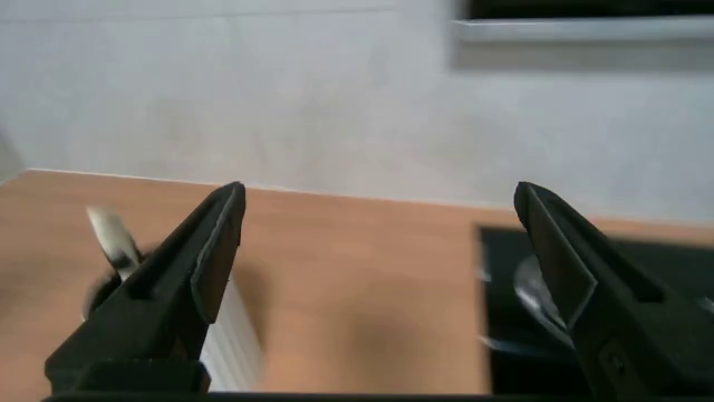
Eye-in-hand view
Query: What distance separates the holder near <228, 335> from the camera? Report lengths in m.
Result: That's 0.405 m.
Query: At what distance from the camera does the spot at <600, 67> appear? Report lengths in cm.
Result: About 61.0 cm from the camera.
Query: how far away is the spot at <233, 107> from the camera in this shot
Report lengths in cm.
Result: Roughly 81.0 cm from the viewpoint.
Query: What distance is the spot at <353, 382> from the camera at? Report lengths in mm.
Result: Looks like 491 mm.
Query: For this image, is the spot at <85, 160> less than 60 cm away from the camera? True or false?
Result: False
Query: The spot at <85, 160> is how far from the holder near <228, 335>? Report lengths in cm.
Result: Somewhere around 91.5 cm.
